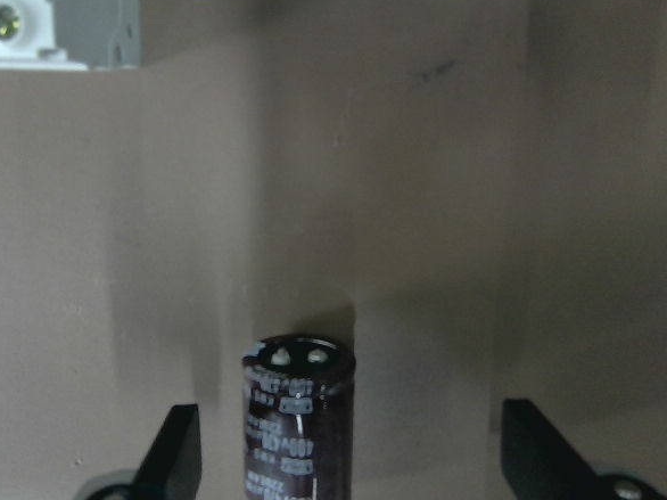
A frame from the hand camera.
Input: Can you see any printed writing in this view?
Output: Yes, there is.
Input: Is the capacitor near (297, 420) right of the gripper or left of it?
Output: Left
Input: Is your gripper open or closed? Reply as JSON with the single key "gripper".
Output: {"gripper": "open"}
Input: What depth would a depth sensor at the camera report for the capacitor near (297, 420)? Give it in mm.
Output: ~128 mm
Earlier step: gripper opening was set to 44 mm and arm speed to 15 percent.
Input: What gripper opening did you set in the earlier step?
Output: The gripper opening was set to 44 mm.
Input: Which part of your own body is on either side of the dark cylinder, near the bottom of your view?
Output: The gripper's fingers
